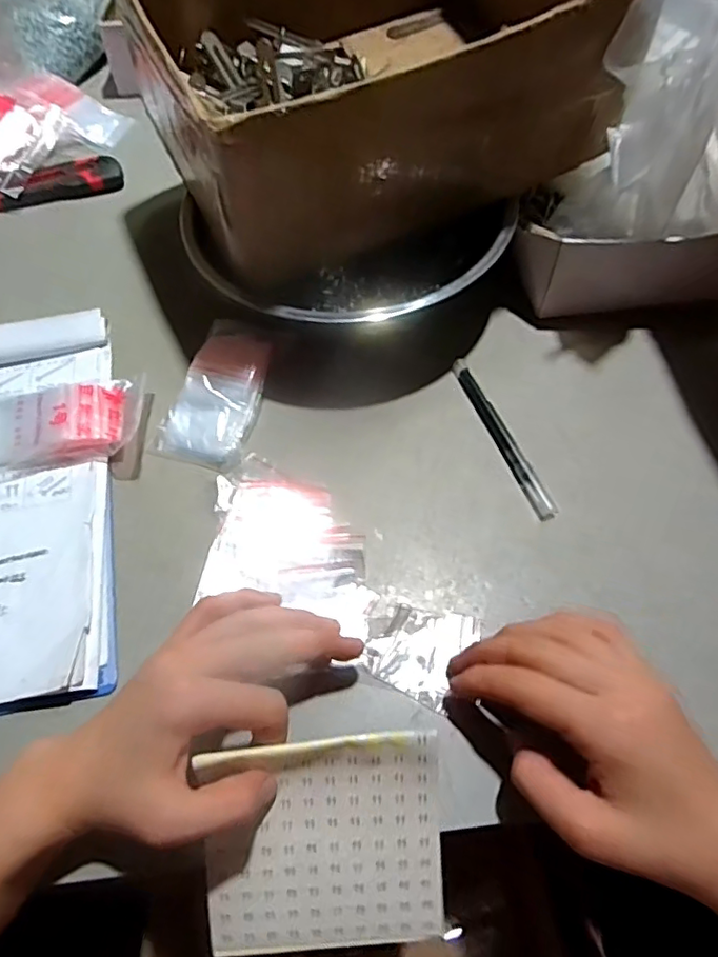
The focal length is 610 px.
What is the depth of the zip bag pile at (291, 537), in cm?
40.2
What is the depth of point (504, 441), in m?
0.43
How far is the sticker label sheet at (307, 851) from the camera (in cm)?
31.6
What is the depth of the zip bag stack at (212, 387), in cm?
46.2
